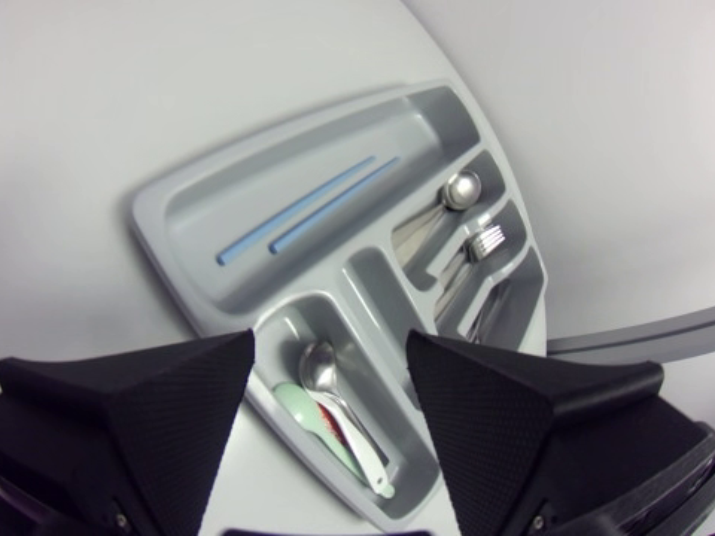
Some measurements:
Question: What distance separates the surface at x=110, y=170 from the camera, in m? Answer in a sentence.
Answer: The surface at x=110, y=170 has a depth from the camera of 0.154 m.

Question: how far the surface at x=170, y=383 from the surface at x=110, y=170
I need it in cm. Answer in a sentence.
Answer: The distance from the surface at x=170, y=383 to the surface at x=110, y=170 is 16.2 cm.

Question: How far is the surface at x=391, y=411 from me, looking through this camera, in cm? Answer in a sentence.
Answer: The depth of the surface at x=391, y=411 is 21.8 cm.

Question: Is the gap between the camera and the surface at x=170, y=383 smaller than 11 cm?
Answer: yes

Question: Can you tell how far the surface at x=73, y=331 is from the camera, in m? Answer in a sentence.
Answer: In this image, the depth of the surface at x=73, y=331 is roughly 0.127 m.

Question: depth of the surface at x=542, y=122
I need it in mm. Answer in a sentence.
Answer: The depth of the surface at x=542, y=122 is 511 mm.

